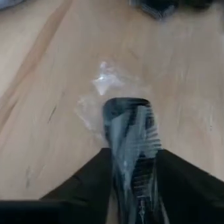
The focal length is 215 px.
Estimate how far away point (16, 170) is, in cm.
9.1
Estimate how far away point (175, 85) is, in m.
0.113
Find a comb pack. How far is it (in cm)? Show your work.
Location: (129, 135)
Opposite edges: (112, 172), (156, 165)
Size in pixels = sqrt((156 - 112)**2 + (172 - 165)**2) = 45 px
Real size ~ 1.9 cm
Depth = focal length * real size / size in pixels = 215 * 1.9 / 45 = 9.1 cm
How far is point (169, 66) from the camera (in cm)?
11.7
